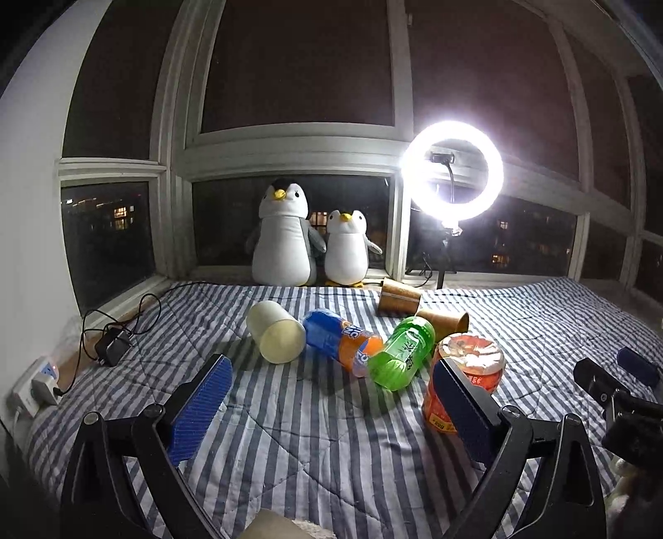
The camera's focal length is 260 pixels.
> In the robot's view, is the Fanta bottle seen at column 337, row 337 narrower than 0.1m?
A) No B) Yes
B)
> which way does the green bottle seen at column 392, row 367 need to move to get to the white cup? left or right?
A) right B) left
B)
> From the green bottle seen at column 392, row 367 to the Fanta bottle seen at column 337, row 337: what is the 3D move in camera-relative left/right, up/down and forward/back?
A) left by 0.07m; down by 0.03m; forward by 0.05m B) left by 0.07m; up by 0.03m; forward by 0.05m C) right by 0.07m; down by 0.03m; forward by 0.05m D) right by 0.07m; up by 0.03m; forward by 0.05m
B)
